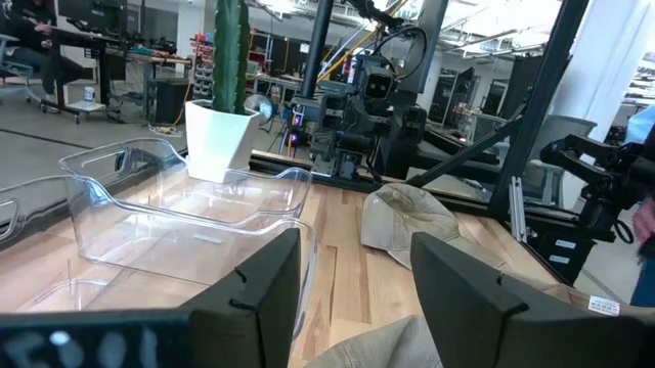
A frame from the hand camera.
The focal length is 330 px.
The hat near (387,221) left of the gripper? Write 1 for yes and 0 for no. 0
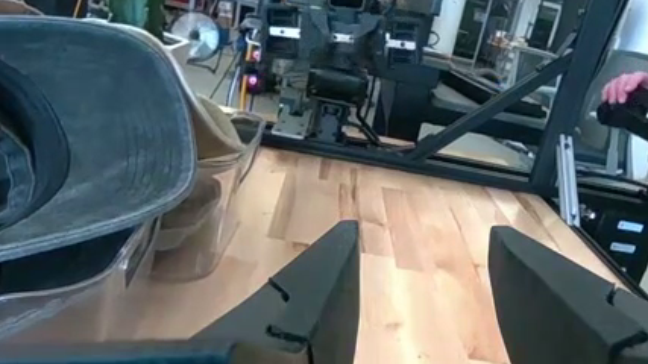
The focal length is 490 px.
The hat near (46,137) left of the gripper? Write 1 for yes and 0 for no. 1
